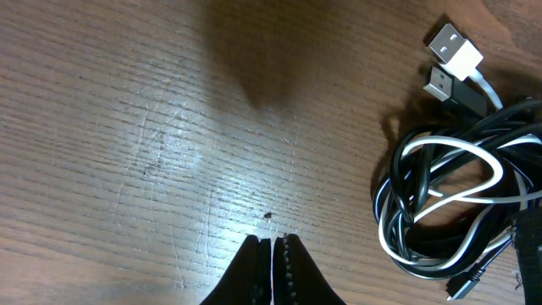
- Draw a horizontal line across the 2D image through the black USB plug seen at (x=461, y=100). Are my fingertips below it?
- Yes
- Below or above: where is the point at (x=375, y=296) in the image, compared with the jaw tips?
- Below
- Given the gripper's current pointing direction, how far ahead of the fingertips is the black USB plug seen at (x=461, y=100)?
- 52 millimetres
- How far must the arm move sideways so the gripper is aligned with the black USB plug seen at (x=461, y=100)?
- 88 millimetres to the right
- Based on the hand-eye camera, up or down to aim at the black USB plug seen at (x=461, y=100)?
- Up
